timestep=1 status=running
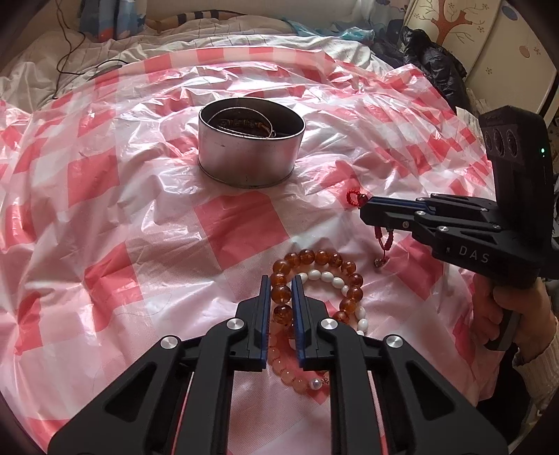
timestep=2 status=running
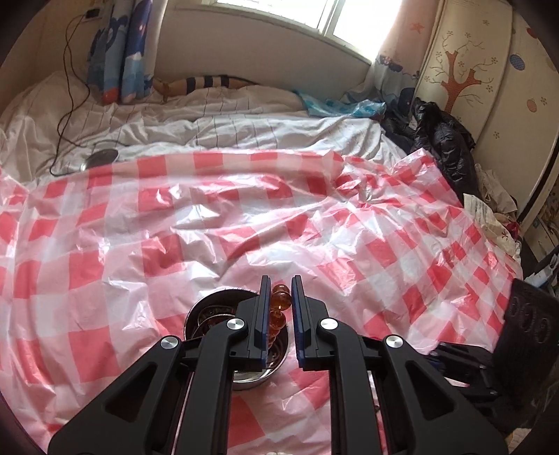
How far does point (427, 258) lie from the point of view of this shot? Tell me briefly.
It's about 368 millimeters away.
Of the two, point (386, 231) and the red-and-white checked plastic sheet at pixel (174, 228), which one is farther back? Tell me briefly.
Point (386, 231).
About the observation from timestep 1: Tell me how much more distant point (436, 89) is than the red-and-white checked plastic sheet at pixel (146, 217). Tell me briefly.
About 366 millimeters.
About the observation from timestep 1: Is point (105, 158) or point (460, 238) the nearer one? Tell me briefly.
point (460, 238)
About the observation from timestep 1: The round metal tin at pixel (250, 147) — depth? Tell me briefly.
Roughly 152 millimeters from the viewpoint.
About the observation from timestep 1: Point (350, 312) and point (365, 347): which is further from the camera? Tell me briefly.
The more distant is point (350, 312).
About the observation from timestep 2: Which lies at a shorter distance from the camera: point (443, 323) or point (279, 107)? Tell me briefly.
The closer one is point (443, 323).
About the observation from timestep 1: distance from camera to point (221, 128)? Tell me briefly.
I'd estimate 198 millimeters.
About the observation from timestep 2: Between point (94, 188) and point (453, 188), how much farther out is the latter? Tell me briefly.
Close to 324 millimeters.
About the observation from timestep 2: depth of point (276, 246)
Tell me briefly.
Maybe 322 millimeters.
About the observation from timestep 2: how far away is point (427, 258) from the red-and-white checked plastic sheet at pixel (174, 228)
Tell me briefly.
Straight line: 470 millimeters.
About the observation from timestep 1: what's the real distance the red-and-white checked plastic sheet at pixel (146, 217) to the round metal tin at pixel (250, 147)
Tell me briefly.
Estimated: 94 millimeters.
